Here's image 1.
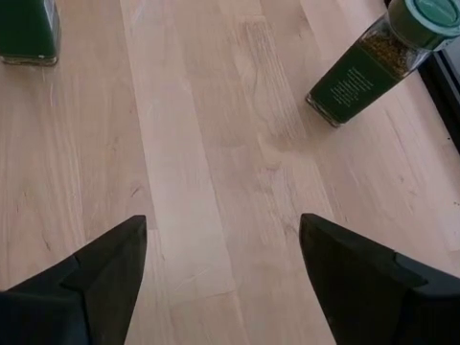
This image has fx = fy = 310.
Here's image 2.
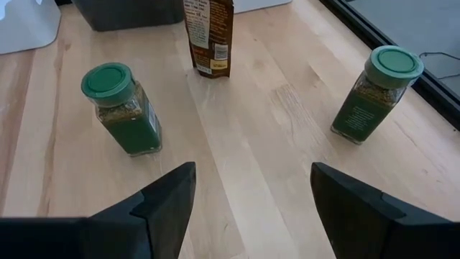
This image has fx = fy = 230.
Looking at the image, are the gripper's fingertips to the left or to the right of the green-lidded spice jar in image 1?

left

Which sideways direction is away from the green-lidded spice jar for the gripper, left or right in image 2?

left

